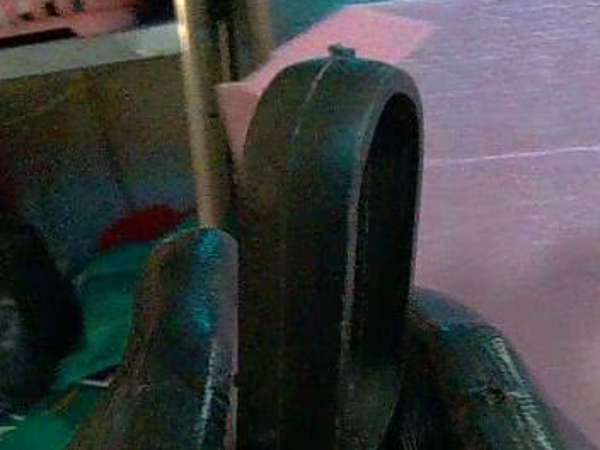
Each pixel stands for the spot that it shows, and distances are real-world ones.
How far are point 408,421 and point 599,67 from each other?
0.766 feet

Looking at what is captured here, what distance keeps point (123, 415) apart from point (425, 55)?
22.8 cm

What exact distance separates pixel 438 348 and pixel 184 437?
2.7 centimetres

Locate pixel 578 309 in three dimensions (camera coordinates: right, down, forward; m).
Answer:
(0.120, 0.037, 0.300)

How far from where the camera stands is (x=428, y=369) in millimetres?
69

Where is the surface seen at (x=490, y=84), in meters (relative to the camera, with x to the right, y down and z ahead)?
(0.072, -0.053, 0.268)

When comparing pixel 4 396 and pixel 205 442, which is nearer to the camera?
pixel 205 442

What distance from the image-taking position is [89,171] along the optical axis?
0.89 metres

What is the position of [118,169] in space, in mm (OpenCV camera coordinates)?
(-237, -70, 887)

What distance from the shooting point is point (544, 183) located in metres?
0.28

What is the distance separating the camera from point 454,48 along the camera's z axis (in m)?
0.26

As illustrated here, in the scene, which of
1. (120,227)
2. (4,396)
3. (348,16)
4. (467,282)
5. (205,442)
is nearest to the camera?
(205,442)

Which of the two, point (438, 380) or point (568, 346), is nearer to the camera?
point (438, 380)

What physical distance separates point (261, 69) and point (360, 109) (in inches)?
8.02

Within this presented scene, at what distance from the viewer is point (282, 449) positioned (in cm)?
6.2

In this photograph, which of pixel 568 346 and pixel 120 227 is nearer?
pixel 568 346

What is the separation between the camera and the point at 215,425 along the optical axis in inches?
2.42

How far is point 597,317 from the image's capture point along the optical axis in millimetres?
301

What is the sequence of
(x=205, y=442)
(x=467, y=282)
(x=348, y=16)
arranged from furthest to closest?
(x=467, y=282)
(x=348, y=16)
(x=205, y=442)

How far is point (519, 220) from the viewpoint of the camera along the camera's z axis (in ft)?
0.94

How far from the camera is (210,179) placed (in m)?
0.54

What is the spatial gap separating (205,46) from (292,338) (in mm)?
465

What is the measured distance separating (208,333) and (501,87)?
22.6 cm
